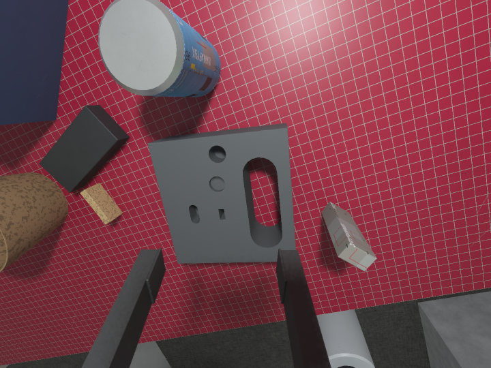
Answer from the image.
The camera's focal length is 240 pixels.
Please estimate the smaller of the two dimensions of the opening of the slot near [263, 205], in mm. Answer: 38
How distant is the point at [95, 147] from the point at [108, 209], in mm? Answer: 92
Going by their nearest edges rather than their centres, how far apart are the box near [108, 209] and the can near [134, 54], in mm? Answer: 183
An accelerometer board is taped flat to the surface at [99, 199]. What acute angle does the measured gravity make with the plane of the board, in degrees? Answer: 0
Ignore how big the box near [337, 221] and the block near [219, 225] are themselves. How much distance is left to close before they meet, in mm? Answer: 38
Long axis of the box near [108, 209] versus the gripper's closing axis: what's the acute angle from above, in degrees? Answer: 58
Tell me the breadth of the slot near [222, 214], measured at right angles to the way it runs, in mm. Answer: 7
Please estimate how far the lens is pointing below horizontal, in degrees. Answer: 69
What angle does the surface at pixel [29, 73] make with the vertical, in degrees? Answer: 0
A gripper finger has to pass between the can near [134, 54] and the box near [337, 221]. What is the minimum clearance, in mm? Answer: 203
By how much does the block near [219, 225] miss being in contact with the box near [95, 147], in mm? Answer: 53
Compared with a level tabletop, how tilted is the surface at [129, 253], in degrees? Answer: 0
